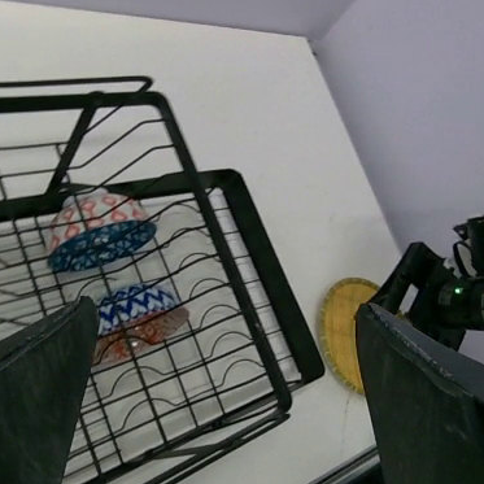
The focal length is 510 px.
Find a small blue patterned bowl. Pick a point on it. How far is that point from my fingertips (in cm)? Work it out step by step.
Where the fingertips would meet: at (224, 311), depth ≈ 14.9 cm
Small blue patterned bowl: at (100, 227), depth ≈ 48.0 cm
Ahead = object depth - fingertip depth = 48.0 - 14.9 = 33.1 cm
Right of the fingertips ≈ -13.0 cm
Down from the fingertips ≈ -4.0 cm
Total distance = sqrt(ahead^2 + right^2 + down^2) = sqrt(33.1^2 + (-13.0)^2 + (-4.0)^2) = 35.8 cm
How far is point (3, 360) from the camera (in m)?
0.097
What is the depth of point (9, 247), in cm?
53.0
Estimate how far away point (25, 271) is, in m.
0.529
